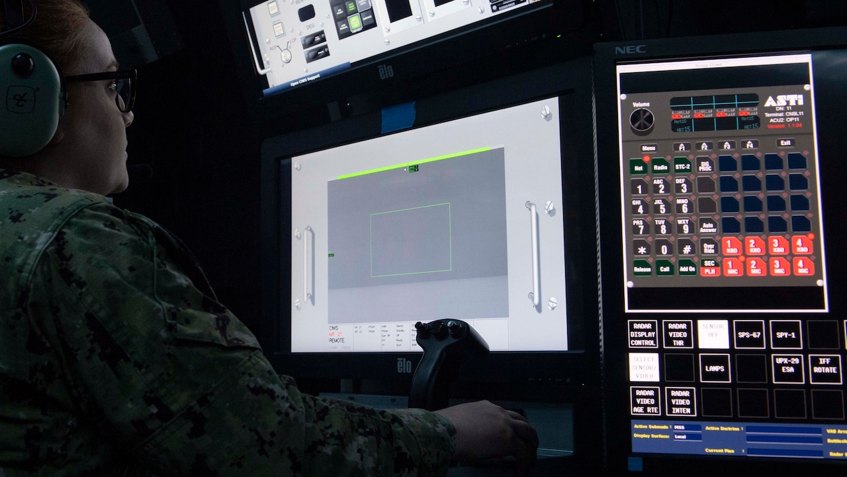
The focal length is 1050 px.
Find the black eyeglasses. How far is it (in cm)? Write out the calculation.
Location: (118, 85)
Edges: (65, 77), (135, 93)
Apparent size = sqrt((135 - 65)**2 + (93 - 77)**2) = 72 px
Actual size ~ 7.6 cm
Depth = focal length * actual size / apparent size = 1050 * 7.6 / 72 = 110.8 cm
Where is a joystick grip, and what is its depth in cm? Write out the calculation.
Location: (441, 360)
Edges: (417, 408), (460, 320)
Apparent size = sqrt((460 - 417)**2 + (408 - 320)**2) = 98 px
Actual size ~ 10.1 cm
Depth = focal length * actual size / apparent size = 1050 * 10.1 / 98 = 108.2 cm
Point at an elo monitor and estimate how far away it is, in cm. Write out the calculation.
Location: (437, 236)
Edges: (265, 289), (590, 186)
Apparent size = sqrt((590 - 265)**2 + (289 - 186)**2) = 341 px
Actual size ~ 41.3 cm
Depth = focal length * actual size / apparent size = 1050 * 41.3 / 341 = 127.2 cm
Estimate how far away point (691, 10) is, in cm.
134.2
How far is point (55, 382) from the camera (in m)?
0.82
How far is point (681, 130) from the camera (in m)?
1.03
